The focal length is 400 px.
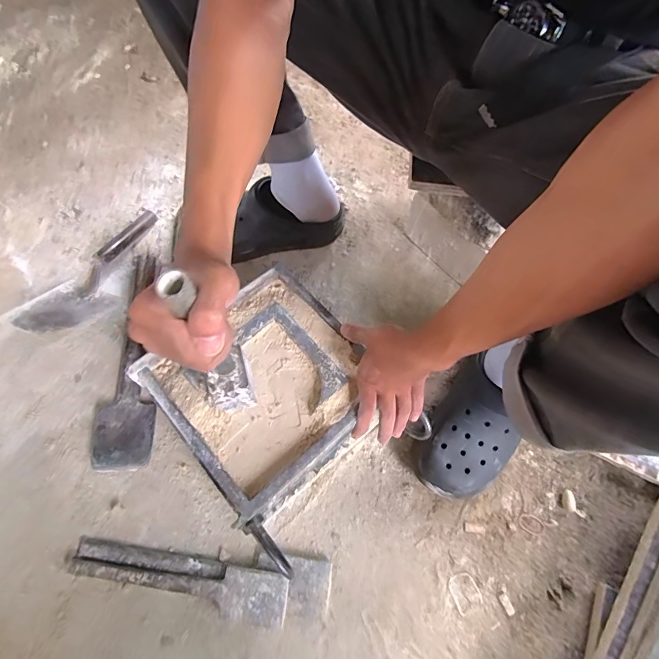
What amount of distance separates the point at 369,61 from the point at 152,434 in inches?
21.20

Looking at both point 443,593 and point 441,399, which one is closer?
point 443,593

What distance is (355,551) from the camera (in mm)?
523

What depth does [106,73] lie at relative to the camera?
2.940 feet

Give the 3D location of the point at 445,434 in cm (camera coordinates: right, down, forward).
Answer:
(15.2, 13.8, 52.3)

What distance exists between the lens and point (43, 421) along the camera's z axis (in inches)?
22.62

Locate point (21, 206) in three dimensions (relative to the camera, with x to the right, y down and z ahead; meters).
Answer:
(-0.566, -0.226, 0.731)

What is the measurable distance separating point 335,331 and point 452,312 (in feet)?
0.709

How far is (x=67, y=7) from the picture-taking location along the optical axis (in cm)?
102.9

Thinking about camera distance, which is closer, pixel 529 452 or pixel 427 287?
pixel 529 452

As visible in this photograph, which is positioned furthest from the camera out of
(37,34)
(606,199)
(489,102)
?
(37,34)

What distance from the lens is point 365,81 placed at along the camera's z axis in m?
0.426

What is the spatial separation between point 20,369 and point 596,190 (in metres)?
0.730

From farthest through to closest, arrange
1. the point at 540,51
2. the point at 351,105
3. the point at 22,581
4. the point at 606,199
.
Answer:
the point at 22,581
the point at 351,105
the point at 540,51
the point at 606,199

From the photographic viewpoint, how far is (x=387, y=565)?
0.519 m

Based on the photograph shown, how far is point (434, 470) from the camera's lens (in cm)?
51.2

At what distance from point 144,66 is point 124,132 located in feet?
0.692

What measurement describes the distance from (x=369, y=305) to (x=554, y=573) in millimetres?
451

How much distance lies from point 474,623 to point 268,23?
0.686 metres

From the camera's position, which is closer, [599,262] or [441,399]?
[599,262]

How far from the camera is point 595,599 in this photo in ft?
1.642

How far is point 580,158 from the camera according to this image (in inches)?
8.05

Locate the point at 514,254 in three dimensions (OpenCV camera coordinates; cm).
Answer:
(11.6, -4.7, 24.9)
